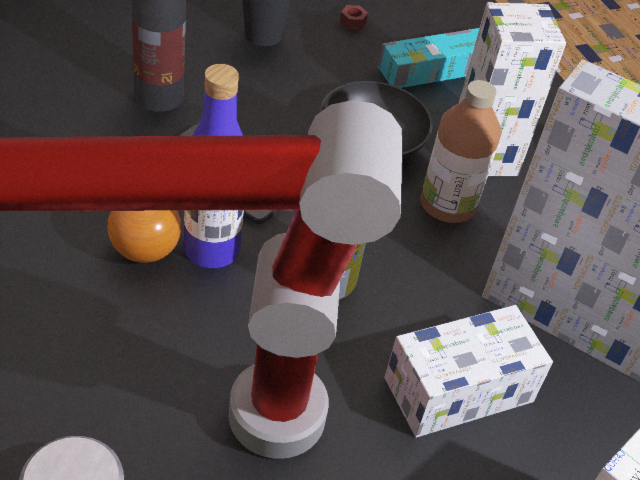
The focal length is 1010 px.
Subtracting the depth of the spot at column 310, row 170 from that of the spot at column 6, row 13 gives 0.624 m.
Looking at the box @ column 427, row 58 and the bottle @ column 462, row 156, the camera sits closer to the bottle.
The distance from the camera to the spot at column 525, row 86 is 1.098 m.
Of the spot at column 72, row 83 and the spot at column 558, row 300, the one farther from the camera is the spot at column 72, row 83.
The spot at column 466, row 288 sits 1.072 m from the camera.
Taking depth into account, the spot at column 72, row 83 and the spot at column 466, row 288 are 0.537 m apart.
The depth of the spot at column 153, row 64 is 1.154 m.
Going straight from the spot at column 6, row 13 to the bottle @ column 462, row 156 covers 0.636 m.
